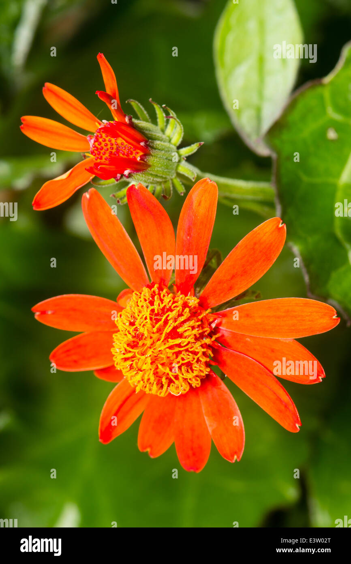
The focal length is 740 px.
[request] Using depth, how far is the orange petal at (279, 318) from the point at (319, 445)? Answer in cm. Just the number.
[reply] 6.5
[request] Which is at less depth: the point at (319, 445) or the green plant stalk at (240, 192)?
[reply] green plant stalk at (240, 192)
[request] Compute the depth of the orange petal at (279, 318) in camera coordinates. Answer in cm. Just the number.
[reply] 10.6
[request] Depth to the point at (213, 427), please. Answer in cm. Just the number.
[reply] 11.2
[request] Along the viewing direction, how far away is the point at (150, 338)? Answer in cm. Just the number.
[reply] 11.1
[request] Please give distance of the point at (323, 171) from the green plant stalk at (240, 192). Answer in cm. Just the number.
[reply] 1.4
